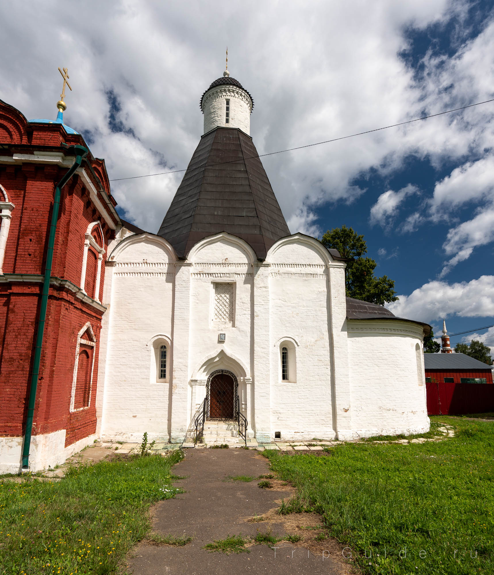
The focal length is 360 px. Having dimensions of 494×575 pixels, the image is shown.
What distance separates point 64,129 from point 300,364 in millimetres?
8696

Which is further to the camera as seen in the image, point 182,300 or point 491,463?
point 182,300

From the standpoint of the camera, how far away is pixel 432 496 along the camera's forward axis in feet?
18.1

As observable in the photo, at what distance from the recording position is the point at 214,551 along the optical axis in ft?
13.2

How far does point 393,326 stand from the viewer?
1158 cm

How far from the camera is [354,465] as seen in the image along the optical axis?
7.43m

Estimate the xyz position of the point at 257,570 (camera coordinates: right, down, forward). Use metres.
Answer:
(0.11, 2.87, 3.65)

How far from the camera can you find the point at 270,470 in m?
7.40

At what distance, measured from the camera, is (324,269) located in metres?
11.4

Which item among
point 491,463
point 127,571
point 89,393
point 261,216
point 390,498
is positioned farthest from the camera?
point 261,216

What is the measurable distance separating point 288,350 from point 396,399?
3.67 m

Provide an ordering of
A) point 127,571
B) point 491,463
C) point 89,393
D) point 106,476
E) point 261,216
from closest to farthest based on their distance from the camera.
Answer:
point 127,571
point 106,476
point 491,463
point 89,393
point 261,216

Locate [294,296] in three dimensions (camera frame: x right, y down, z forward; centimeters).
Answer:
(148, 27, 1119)

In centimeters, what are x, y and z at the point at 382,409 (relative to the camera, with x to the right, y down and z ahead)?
(412, 372, 1093)

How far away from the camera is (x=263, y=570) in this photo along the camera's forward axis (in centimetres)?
364

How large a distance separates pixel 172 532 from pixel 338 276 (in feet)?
28.1

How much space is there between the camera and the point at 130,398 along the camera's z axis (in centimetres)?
1035

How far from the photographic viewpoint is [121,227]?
456 inches

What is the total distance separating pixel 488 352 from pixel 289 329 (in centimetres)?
6038

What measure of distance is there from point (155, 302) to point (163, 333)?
0.98m

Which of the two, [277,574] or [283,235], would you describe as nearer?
[277,574]

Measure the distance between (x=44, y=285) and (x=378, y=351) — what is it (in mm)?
9378

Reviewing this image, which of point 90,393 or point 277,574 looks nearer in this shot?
point 277,574
